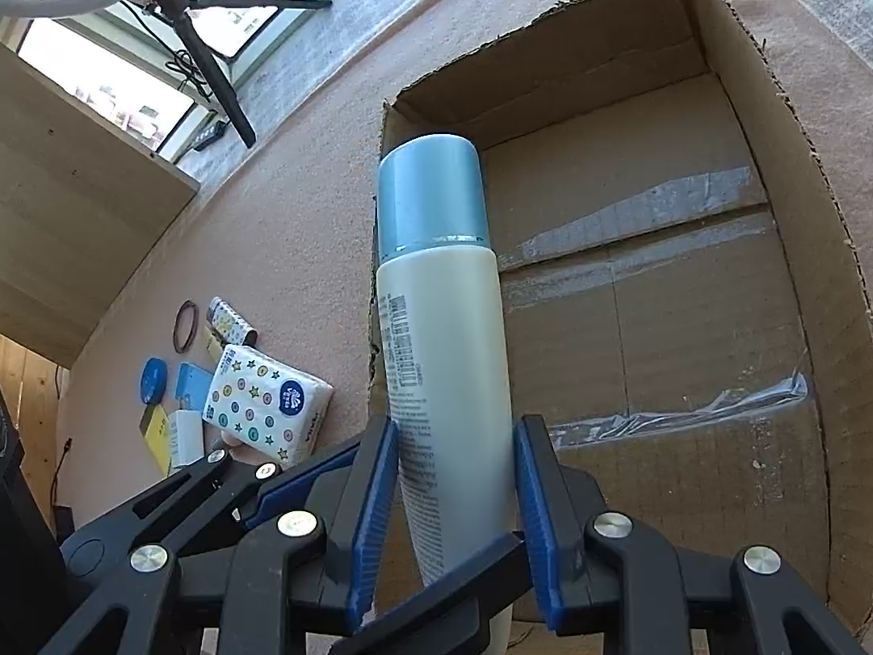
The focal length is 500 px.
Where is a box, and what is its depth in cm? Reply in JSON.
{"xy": [690, 337], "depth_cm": 18.4}
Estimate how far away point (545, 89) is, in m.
0.232
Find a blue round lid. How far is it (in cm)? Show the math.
Position in the image: (430, 179)
Endpoints: (377, 203), (482, 188)
Apparent span = √((482 − 377)² + (203 − 188)²) = 106 px
Physical span ≈ 2.7 cm
Depth = focal length × physical span / apparent span = 500 × 2.7 / 106 = 12.7 cm
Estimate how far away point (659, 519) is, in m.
0.167
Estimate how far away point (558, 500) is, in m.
0.088
